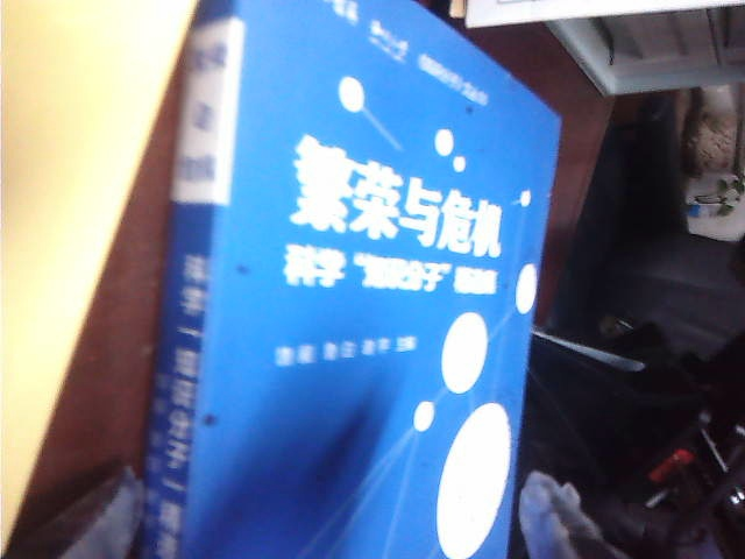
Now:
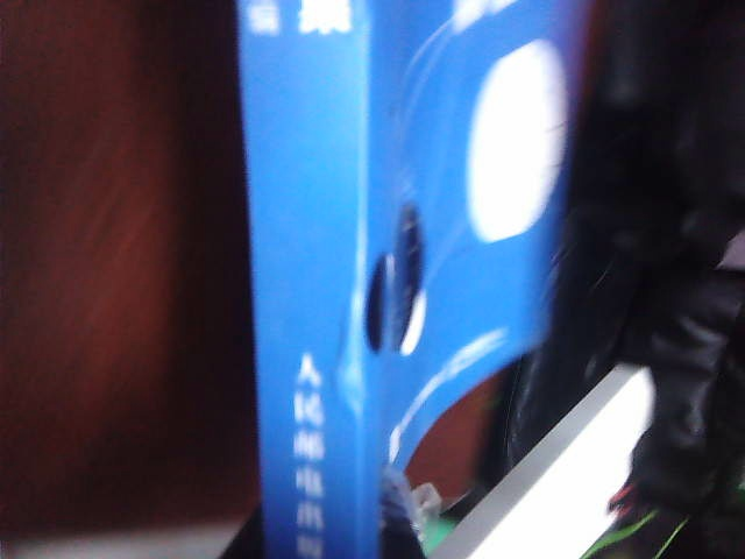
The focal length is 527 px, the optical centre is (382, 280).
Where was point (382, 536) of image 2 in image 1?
on the gripper
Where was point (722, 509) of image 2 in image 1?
out of view
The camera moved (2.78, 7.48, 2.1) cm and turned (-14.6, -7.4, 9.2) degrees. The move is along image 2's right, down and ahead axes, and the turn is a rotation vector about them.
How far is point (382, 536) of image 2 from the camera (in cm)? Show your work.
Match in image 1: it moves with the camera, so can't triangulate
Estimated depth ≈ 7.7 cm
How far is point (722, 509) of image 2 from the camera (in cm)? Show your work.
Match in image 1: out of view, so can't triangulate
Estimated depth ≈ 41.1 cm
